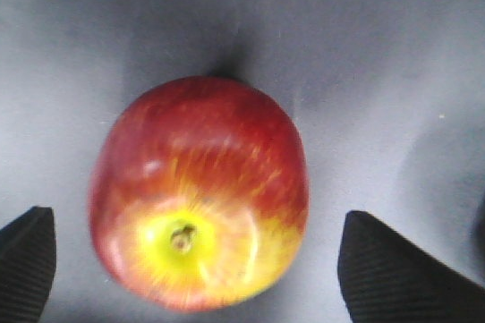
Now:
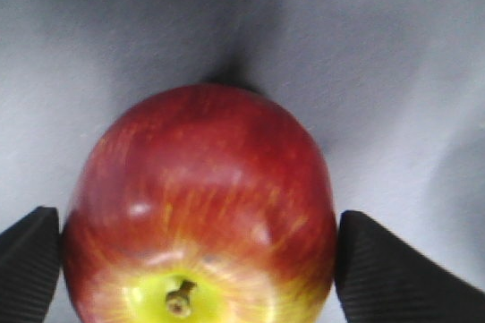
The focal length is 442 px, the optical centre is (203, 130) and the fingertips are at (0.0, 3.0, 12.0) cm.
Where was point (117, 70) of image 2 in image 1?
[134, 66]
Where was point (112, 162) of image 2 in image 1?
[130, 129]
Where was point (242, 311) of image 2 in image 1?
[231, 244]
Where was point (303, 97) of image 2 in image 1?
[290, 91]
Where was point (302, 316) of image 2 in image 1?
[279, 251]
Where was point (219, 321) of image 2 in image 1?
[214, 255]
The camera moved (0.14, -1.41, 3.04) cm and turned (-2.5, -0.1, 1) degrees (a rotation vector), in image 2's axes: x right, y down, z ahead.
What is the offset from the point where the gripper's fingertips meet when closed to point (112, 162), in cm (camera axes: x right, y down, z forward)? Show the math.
In image 1: (130, 129)
Lens distortion: small
Without the rotation = (130, 129) rotated by (2.5, 0.1, -1) degrees = (131, 111)
Disparity in y = 111 - 162 = -51 px
Pixels from centre = 111 - 130 = -19 px
Depth = (focal length × move down - pixels from centre × move ahead) / disparity = (442 × (-1.41) - (-19) × 3.04) / (-51) = (-623.22 - (-57.76)) / (-51) = -565.46 / (-51) = 11.1 cm
Right of the camera = (x - centre x) × depth / focal length = (112 - 203) × 11.1 / 442 = -2.3 cm
Down from the camera = (y - centre y) × depth / focal length = (162 - 130) × 11.1 / 442 = 0.8 cm
Offset = (right, down, depth) - fingertips = (-2.3, 0.8, 11.1) - (0.0, 3.0, 12.0) = (-2.3, -2.2, -0.9) cm
Would closing now pinch that exact spot? no
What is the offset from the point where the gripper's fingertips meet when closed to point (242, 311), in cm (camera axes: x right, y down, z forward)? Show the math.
In image 1: (231, 244)
Lens distortion: small
Without the rotation = (231, 244) rotated by (2.5, 0.1, -1) degrees = (233, 223)
Disparity in y = 223 - 311 = -88 px
Pixels from centre = 223 - 130 = 93 px
Depth = (focal length × move down - pixels from centre × move ahead) / disparity = (442 × (-1.41) - 93 × 3.04) / (-88) = (-623.22 - 282.72) / (-88) = -905.94 / (-88) = 10.3 cm
Right of the camera = (x - centre x) × depth / focal length = (242 - 203) × 10.3 / 442 = 0.9 cm
Down from the camera = (y - centre y) × depth / focal length = (311 - 130) × 10.3 / 442 = 4.2 cm
Offset = (right, down, depth) - fingertips = (0.9, 4.2, 10.3) - (0.0, 3.0, 12.0) = (0.9, 1.2, -1.7) cm
Would closing now pinch that exact spot? yes
